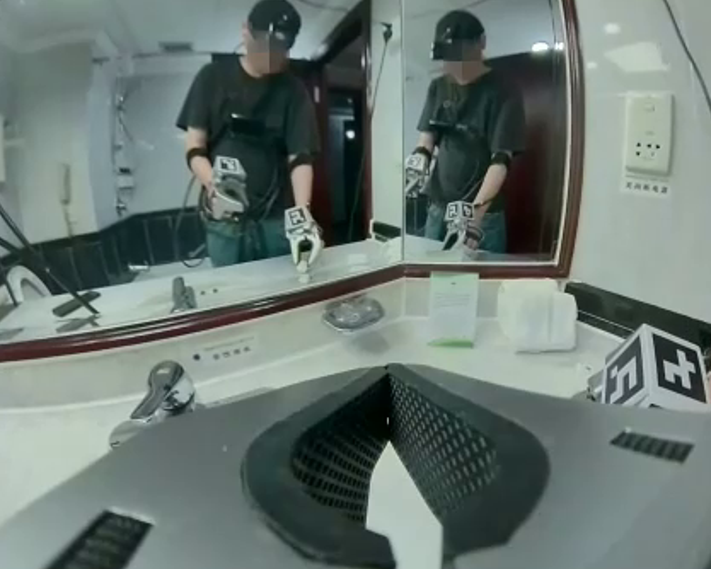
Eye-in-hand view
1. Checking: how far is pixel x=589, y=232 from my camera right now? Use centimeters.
40.5
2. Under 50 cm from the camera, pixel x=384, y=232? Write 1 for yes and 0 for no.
0
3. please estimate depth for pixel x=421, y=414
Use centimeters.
8.9
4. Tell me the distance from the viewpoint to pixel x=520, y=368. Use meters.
0.401
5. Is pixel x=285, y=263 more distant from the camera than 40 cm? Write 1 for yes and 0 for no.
1
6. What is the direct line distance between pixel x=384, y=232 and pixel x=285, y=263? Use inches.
17.2
